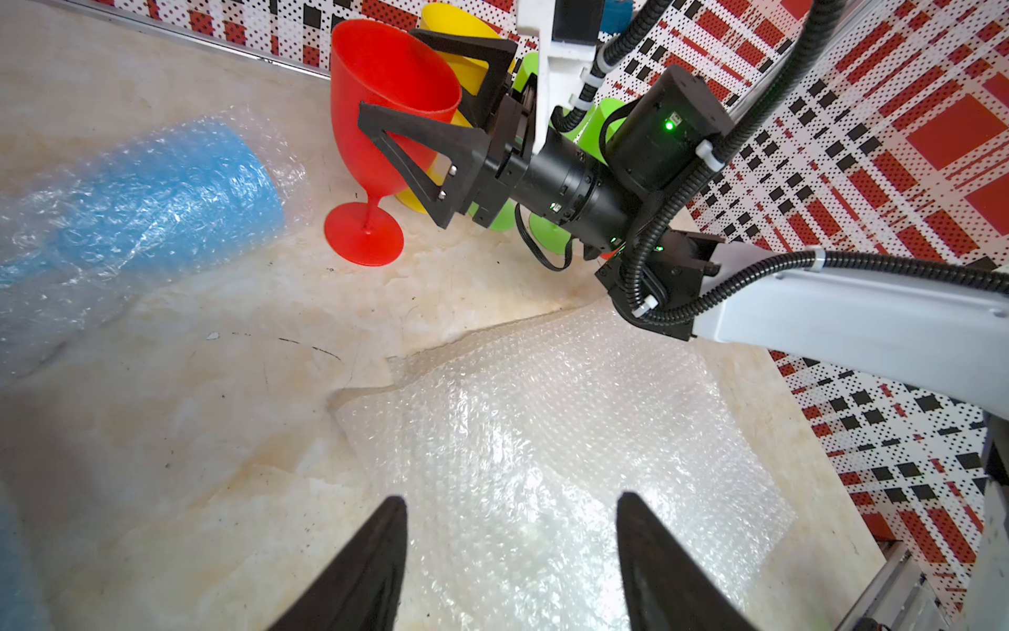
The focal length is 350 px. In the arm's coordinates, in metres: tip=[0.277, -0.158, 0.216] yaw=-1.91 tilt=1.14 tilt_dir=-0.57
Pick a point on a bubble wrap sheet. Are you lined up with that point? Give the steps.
Bubble wrap sheet: at (552, 413)
Going straight down, the gripper lands at: (374, 554)
Offset right in the image ≈ 0.144 m
Offset up in the image ≈ 0.114 m
Image right, in the arm's axes = (cos(yaw), sin(yaw)) = (cos(-1.91), sin(-1.91)) = (-0.333, -0.943)
Image up, in the arm's axes = (-sin(yaw), cos(yaw)) = (0.943, -0.333)
Move = offset right × image right + offset up × image up = 0.144 × (-0.333, -0.943) + 0.114 × (0.943, -0.333) = (0.060, -0.174) m
Target = tip + move = (0.277, -0.158) + (0.060, -0.174) = (0.337, -0.332) m
Distance to move = √(0.060² + (-0.174)²) = 0.184 m
Lined up (within 0.02 m)? 0.184 ≥ 0.02, so no
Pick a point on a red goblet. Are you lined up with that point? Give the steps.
Red goblet: at (387, 69)
Going straight down, the gripper lands at: (374, 554)
Offset right in the image ≈ -0.078 m (measured in the arm's xy plane; from this camera angle, the point appears right of the landing spot)
Offset up in the image ≈ 0.278 m
Image right, in the arm's axes = (cos(yaw), sin(yaw)) = (cos(-1.91), sin(-1.91)) = (-0.333, -0.943)
Image up, in the arm's axes = (-sin(yaw), cos(yaw)) = (0.943, -0.333)
Move = offset right × image right + offset up × image up = -0.078 × (-0.333, -0.943) + 0.278 × (0.943, -0.333) = (0.288, -0.019) m
Target = tip + move = (0.277, -0.158) + (0.288, -0.019) = (0.565, -0.177) m
Distance to move = √(0.288² + (-0.019)²) = 0.289 m
Lined up (within 0.02 m)? 0.289 ≥ 0.02, so no
